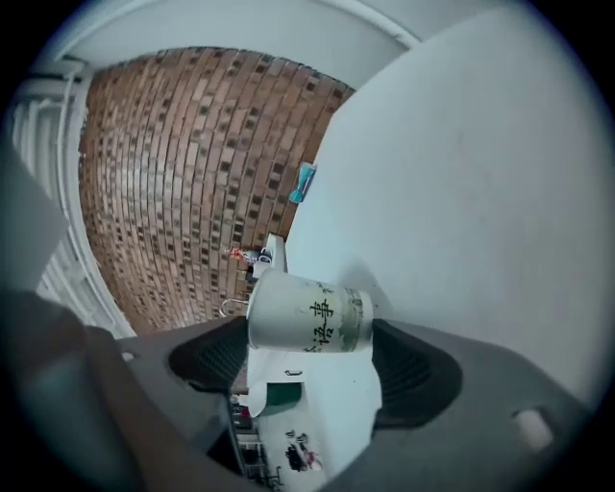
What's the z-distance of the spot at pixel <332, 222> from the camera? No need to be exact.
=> ~10 inches
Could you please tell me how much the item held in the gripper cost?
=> Sorry, the photo can't show that.
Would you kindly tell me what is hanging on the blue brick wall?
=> The brick wall is actually reddish-brown.
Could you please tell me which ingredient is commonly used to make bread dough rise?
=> Yeast.
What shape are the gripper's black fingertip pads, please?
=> Rounded on the outside, with ridges.
